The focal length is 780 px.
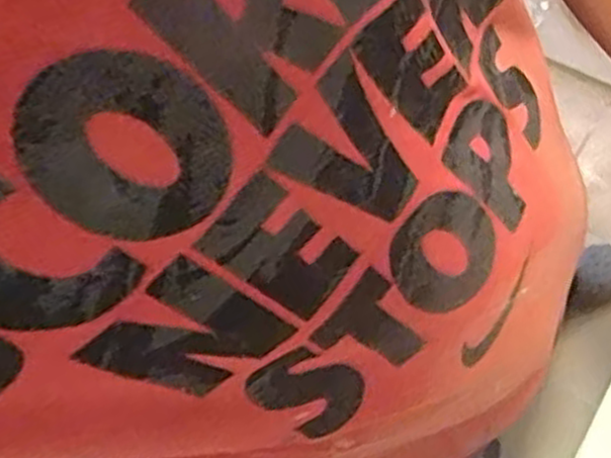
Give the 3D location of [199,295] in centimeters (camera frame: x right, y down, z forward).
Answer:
(-2.9, 2.1, 26.6)

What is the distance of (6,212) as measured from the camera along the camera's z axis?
0.224m

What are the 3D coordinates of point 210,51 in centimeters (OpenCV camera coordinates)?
(-2.3, -4.9, 23.3)

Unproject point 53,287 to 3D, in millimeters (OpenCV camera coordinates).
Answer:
(-64, 16, 241)

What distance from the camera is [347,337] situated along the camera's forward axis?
12.30 inches

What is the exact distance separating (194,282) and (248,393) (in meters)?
0.065

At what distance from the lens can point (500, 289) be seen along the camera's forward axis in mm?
344

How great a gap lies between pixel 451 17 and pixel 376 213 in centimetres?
8.0

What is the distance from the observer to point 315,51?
257 millimetres

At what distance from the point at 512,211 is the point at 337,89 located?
4.35 inches

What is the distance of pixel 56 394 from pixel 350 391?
116mm

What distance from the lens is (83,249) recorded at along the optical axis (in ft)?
0.782

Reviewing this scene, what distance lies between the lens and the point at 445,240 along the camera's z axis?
316 millimetres

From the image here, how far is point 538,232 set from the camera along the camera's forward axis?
1.158 ft

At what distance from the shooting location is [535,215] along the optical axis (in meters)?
0.348

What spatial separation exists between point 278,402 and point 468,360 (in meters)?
0.093

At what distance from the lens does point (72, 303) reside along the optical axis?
24.7 cm
